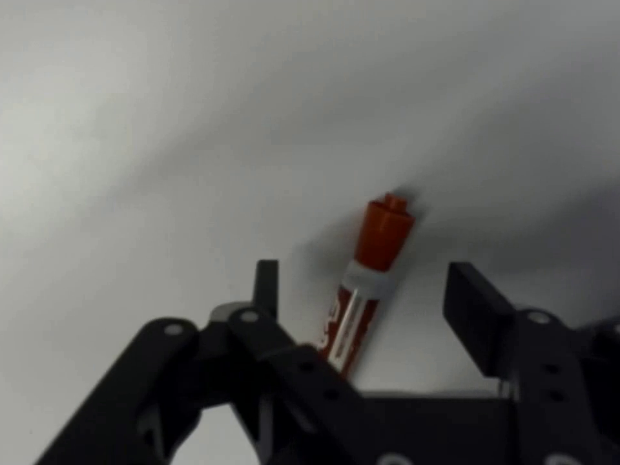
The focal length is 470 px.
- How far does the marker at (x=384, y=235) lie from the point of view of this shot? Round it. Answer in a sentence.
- The marker at (x=384, y=235) sits 19 centimetres from the camera.
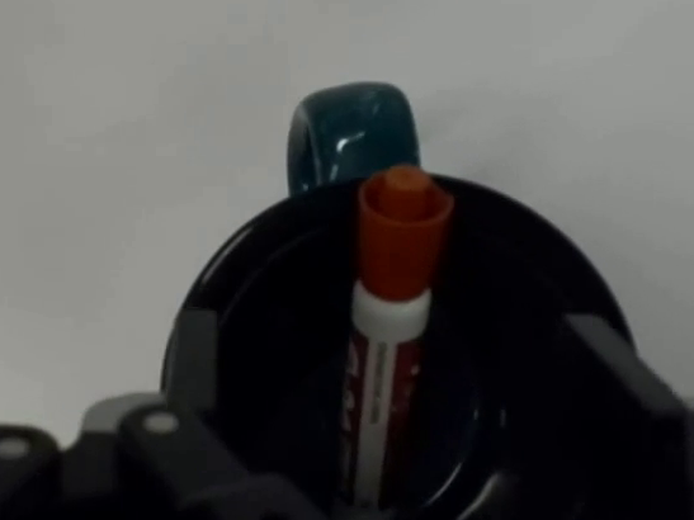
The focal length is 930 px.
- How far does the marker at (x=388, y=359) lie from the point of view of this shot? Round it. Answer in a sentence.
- The marker at (x=388, y=359) sits 21 centimetres from the camera.
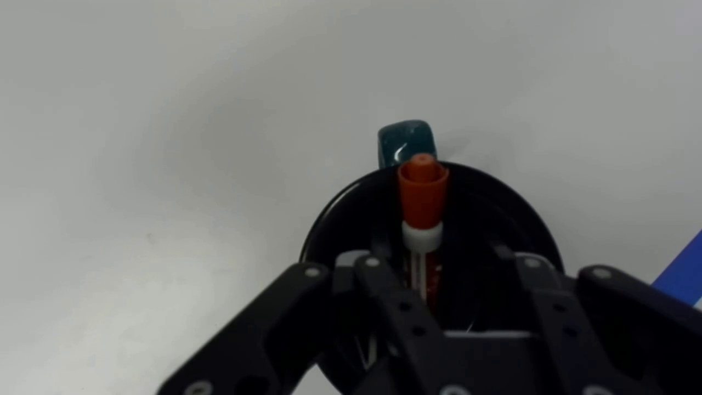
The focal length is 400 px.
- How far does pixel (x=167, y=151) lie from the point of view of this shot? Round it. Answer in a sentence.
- Pixel (x=167, y=151) sits 28 centimetres from the camera.
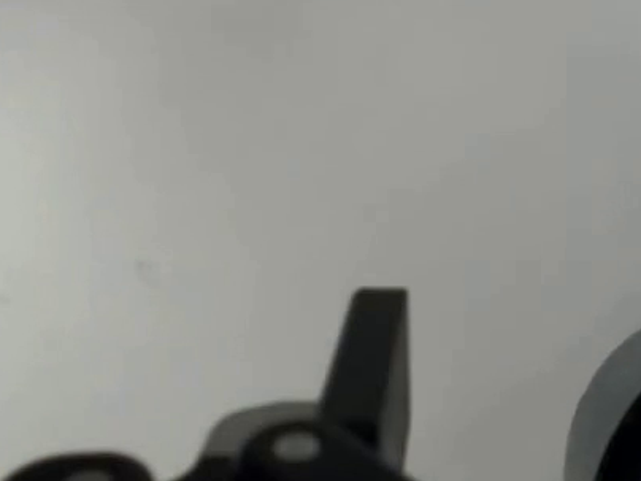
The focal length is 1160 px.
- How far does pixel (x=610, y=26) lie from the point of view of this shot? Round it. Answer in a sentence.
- Pixel (x=610, y=26) sits 32 centimetres from the camera.
